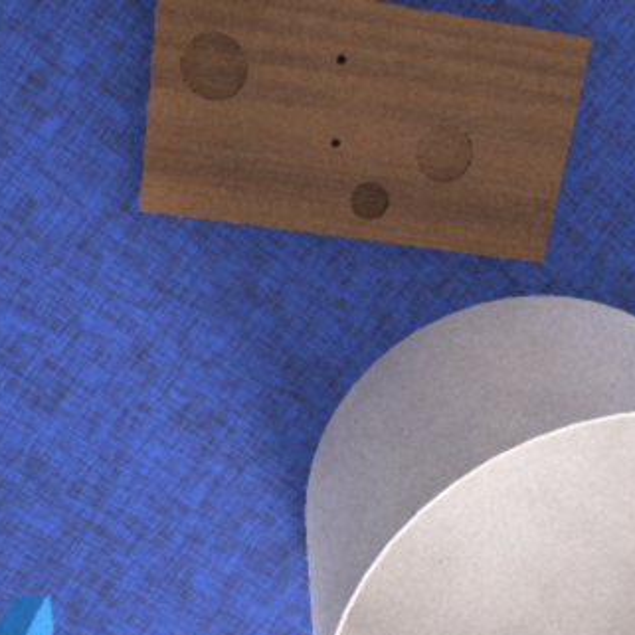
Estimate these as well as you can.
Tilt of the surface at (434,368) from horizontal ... 88°
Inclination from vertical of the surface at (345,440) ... 2°
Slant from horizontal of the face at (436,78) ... 0°
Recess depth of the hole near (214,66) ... 0.6 centimeters
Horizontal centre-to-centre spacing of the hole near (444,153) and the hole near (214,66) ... 11.1 centimeters
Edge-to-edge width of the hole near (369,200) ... 1.8 centimeters
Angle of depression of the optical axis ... 72°
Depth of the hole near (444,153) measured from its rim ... 0.4 centimeters
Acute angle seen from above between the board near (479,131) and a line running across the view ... 8°
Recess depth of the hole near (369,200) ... 0.8 centimeters
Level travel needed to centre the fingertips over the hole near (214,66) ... 6.2 centimeters
